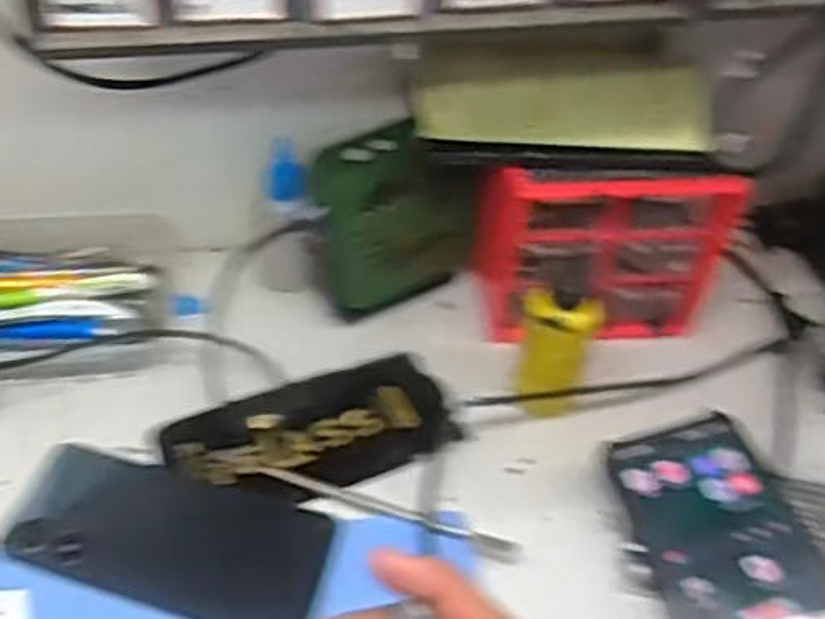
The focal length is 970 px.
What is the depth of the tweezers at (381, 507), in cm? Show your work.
Edge pixels: (251, 465), (520, 555)
Actual size parallel to the image plane ≈ 14.7 cm
Apparent size = √((520 - 251)² + (555 - 465)²) = 284 px
Distance from the camera = focal length × actual size / apparent size = 970 × 14.7 / 284 = 50.2 cm
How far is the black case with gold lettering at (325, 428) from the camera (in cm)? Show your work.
Edge pixels: (166, 467), (435, 381)
Actual size parallel to the image plane ≈ 15.5 cm
Apparent size = √((435 - 166)² + (467 - 381)²) = 282 px
Distance from the camera = focal length × actual size / apparent size = 970 × 15.5 / 282 = 53.3 cm
